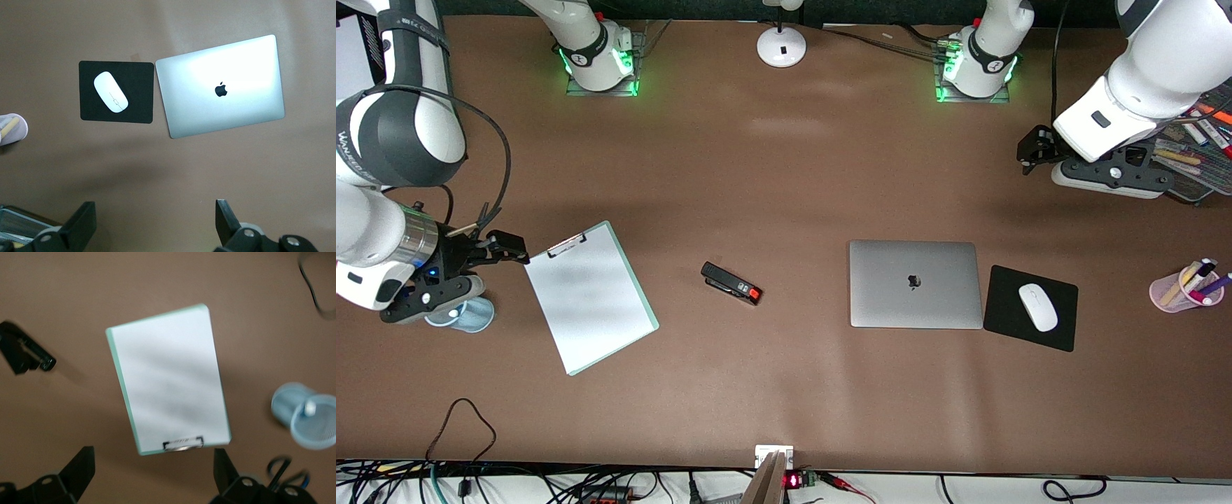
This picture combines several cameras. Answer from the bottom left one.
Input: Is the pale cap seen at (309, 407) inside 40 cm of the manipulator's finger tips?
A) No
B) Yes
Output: B
